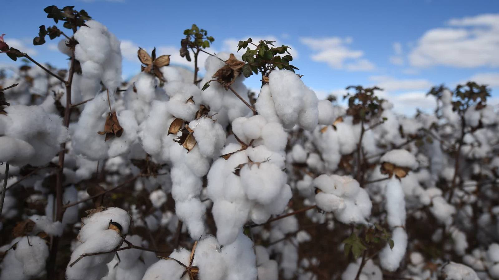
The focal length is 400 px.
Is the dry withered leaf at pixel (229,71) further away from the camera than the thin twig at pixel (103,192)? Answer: No
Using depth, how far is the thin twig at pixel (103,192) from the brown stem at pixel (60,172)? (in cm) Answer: 6.9
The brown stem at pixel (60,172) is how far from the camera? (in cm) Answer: 52.8
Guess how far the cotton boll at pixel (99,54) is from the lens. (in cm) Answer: 47.6
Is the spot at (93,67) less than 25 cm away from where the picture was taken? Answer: No
